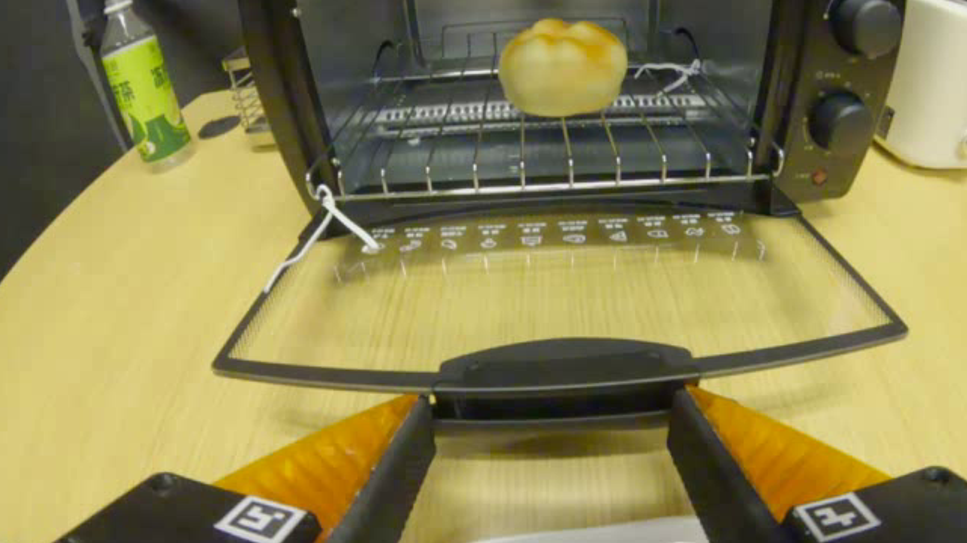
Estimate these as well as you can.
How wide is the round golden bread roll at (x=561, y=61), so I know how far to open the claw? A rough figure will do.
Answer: Close to 6 centimeters.
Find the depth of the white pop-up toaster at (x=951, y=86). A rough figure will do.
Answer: Roughly 27 centimeters from the viewpoint.
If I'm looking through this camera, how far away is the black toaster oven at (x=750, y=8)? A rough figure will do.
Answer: 23 centimeters from the camera.
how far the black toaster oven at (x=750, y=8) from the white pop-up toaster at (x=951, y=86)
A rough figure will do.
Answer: Approximately 20 centimeters.
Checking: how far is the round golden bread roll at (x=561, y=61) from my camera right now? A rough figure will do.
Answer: It's roughly 22 centimeters from the lens.
